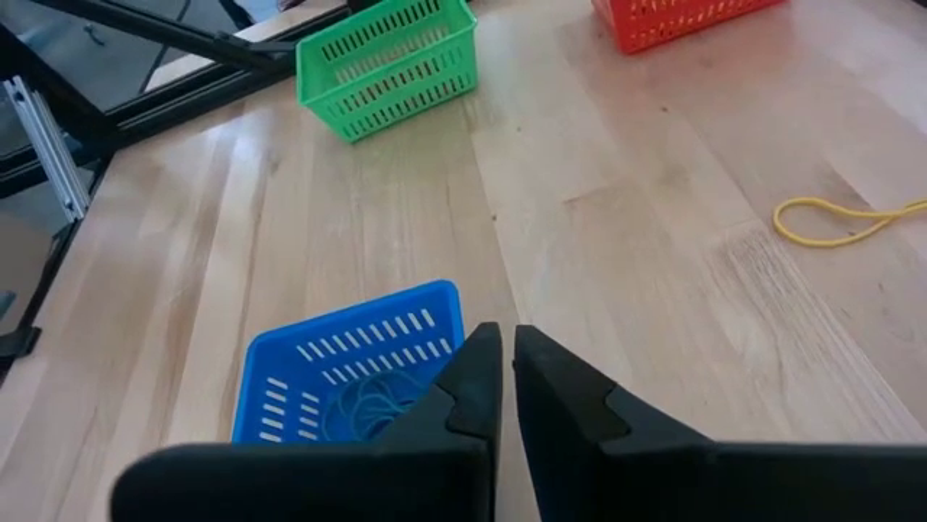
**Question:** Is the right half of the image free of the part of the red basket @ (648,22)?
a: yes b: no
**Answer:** b

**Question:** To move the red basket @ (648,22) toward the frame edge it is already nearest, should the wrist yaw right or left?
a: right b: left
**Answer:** b

